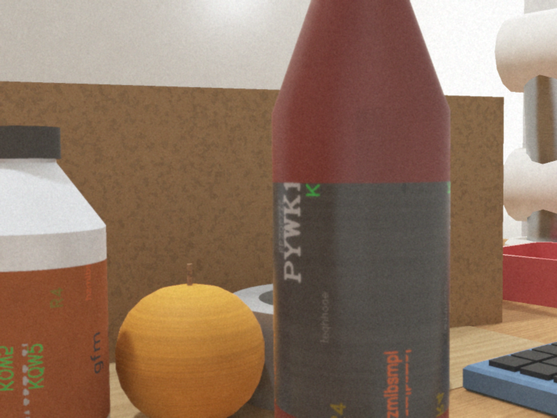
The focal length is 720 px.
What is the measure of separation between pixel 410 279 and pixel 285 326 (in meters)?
0.043

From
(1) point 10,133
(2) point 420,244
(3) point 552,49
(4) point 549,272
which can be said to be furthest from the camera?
(3) point 552,49

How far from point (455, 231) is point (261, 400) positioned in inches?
9.18

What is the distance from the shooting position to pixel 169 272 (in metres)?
0.454

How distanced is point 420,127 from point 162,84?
0.896 m

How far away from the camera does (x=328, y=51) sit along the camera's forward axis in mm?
224

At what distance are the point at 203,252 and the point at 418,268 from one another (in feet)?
0.842

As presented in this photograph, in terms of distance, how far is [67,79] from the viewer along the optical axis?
3.248ft

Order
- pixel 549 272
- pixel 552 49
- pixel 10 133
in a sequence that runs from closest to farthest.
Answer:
pixel 10 133, pixel 549 272, pixel 552 49

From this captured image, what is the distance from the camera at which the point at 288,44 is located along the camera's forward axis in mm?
1208

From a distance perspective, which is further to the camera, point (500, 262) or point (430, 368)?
point (500, 262)

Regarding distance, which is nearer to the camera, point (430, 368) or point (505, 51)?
point (430, 368)

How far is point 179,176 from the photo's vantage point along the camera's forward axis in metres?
0.454

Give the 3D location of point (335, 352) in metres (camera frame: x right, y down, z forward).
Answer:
(0.018, 0.044, 0.221)

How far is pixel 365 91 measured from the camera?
0.217 metres

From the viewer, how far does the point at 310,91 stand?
223mm

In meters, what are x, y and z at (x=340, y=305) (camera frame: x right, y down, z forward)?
(0.019, 0.029, 0.220)

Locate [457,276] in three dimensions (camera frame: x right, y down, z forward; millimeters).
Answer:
(132, 49, 532)

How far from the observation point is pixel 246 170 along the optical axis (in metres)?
0.469

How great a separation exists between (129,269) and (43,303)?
17.1 centimetres

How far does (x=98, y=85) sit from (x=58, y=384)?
0.692 feet

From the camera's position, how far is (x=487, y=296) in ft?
1.778
